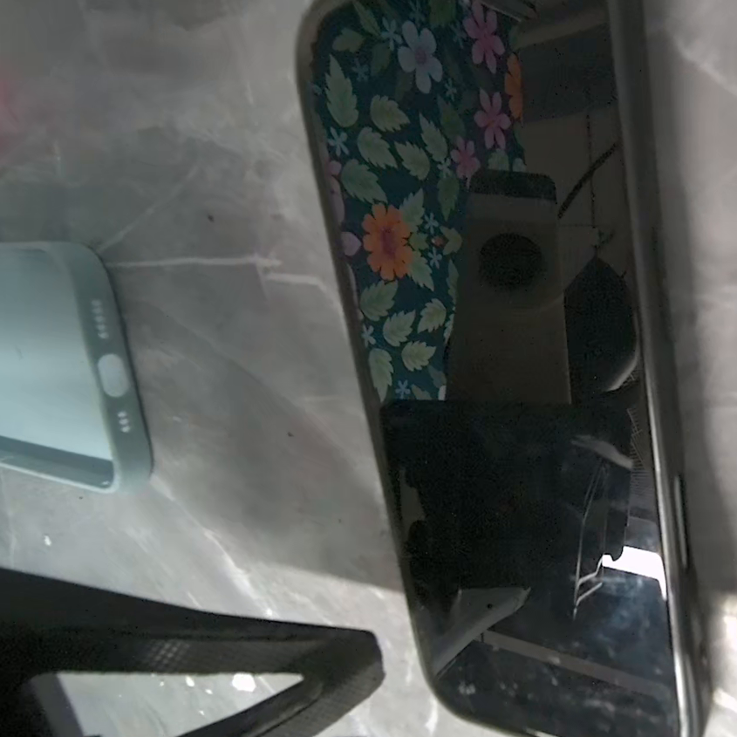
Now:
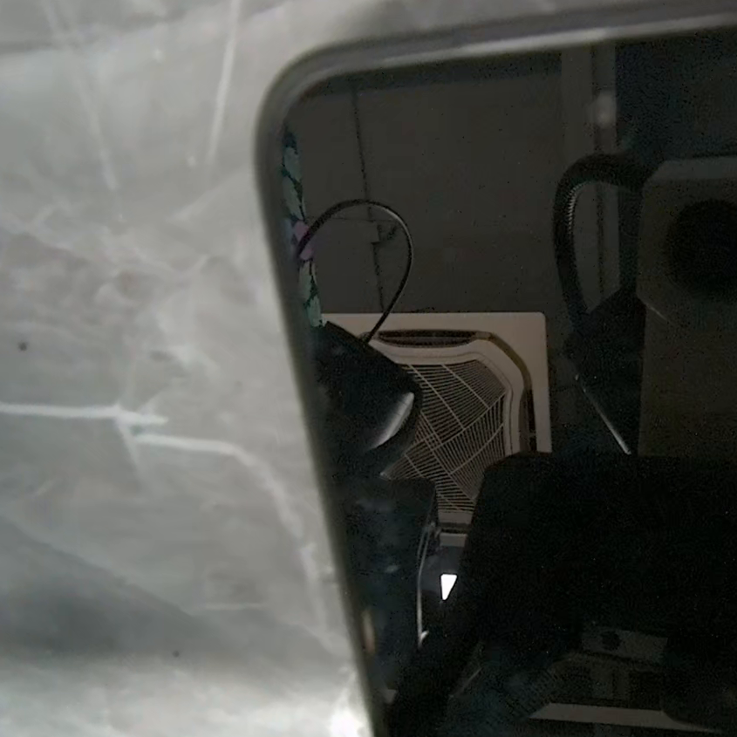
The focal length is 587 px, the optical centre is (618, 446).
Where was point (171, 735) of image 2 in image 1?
[287, 497]
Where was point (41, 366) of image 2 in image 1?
[219, 231]
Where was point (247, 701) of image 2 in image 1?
[327, 472]
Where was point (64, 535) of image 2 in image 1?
[231, 349]
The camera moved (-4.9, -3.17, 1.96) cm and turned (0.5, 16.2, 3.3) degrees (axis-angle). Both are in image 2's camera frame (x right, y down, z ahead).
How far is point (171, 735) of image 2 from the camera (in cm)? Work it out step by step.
Same point in image 1: (287, 497)
Lens distortion: small, but non-square pixels can throw off triangulation
Depth by eye ≈ 11.5 cm
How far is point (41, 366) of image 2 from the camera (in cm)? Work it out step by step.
Same point in image 1: (219, 231)
Lens distortion: small, but non-square pixels can throw off triangulation
Depth by eye ≈ 9.7 cm
